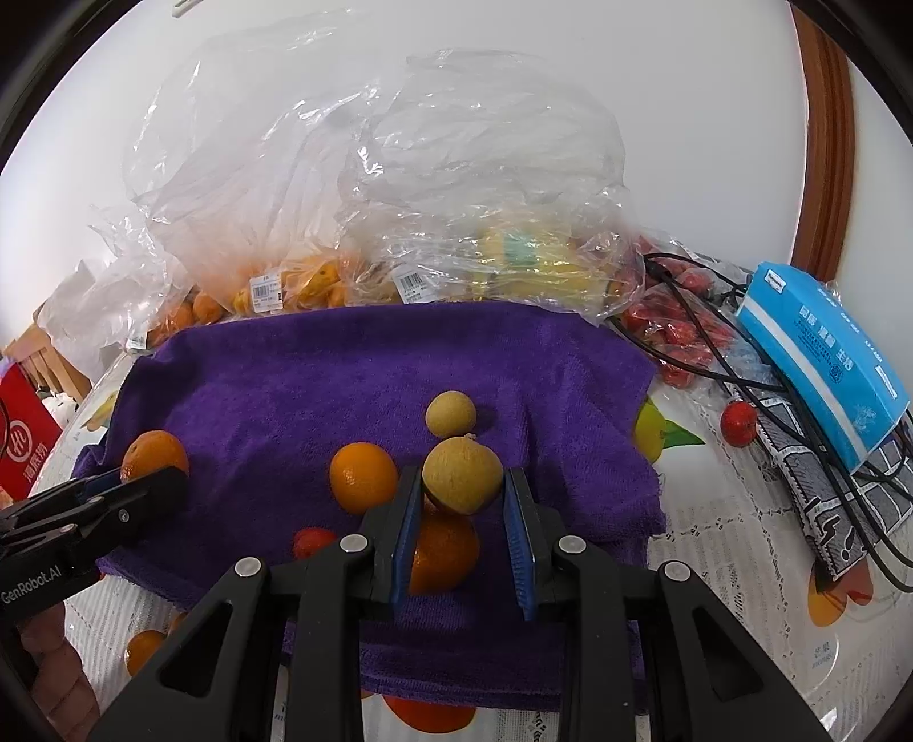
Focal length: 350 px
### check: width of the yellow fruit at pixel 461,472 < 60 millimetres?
yes

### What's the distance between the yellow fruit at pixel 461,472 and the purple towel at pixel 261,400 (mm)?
Close to 182 millimetres.

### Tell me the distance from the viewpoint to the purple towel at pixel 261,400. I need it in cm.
Looks like 22.0 centimetres.

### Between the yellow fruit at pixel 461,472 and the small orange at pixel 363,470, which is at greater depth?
The small orange, by depth.

